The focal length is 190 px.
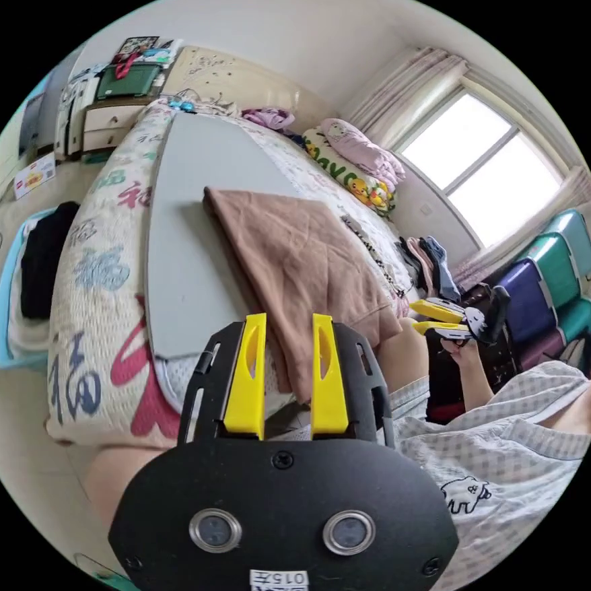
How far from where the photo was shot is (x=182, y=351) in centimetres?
17.5

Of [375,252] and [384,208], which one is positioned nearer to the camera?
[375,252]

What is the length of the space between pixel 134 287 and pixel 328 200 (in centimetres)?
81.8

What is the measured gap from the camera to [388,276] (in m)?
0.69

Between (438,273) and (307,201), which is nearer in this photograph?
(307,201)

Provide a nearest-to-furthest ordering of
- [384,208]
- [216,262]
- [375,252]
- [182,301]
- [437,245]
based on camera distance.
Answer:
[182,301], [216,262], [375,252], [437,245], [384,208]

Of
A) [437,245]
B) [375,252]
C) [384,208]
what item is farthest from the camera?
[384,208]

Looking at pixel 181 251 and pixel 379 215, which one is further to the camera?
pixel 379 215

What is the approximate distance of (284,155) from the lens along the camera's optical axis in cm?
97.4

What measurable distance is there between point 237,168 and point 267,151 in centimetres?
50.6

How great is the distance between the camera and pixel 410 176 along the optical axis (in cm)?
146.5

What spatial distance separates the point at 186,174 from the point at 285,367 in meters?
0.48

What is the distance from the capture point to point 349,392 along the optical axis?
0.227ft

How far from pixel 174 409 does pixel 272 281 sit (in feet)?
0.68

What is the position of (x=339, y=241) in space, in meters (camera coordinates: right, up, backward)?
(0.095, 0.117, -0.395)

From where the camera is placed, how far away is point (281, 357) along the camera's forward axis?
0.760 feet

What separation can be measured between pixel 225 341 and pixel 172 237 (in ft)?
0.81

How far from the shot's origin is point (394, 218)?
67.24 inches

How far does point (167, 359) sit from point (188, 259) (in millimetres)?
145

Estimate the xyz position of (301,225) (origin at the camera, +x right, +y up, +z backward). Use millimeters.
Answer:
(14, 142, -370)

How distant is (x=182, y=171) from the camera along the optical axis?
14.10 inches

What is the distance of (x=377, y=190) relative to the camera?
51.40 inches

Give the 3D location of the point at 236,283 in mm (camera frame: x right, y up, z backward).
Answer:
(-85, 18, -265)
